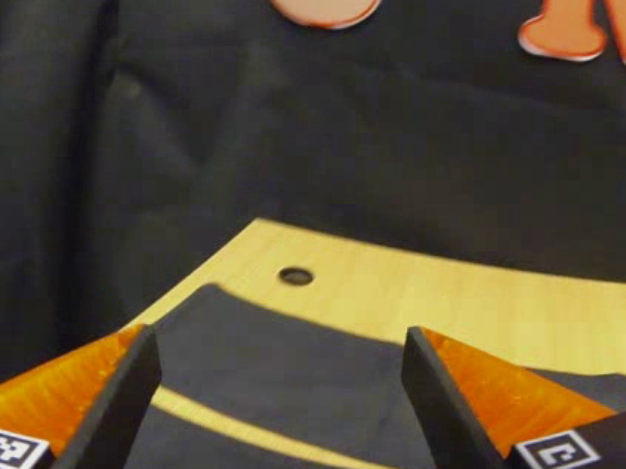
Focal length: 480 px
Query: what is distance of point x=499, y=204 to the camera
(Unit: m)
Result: Around 0.750 metres
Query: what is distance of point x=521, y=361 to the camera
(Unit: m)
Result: Around 0.558 metres
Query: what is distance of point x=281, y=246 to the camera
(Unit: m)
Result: Around 0.827 metres
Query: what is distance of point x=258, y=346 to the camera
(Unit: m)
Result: Around 0.578 metres
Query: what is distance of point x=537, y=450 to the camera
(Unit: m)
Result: Around 0.085 metres
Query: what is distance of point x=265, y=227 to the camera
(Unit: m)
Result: Around 0.894 metres
